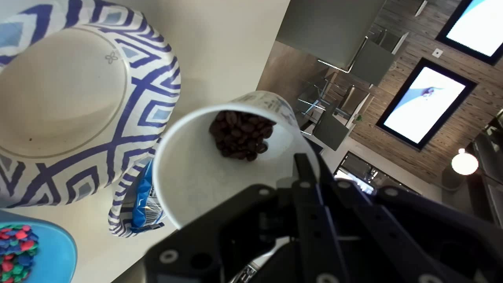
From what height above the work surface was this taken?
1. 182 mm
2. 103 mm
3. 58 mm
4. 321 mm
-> 1
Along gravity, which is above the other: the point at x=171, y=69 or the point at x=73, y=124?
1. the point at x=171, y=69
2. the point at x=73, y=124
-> 1
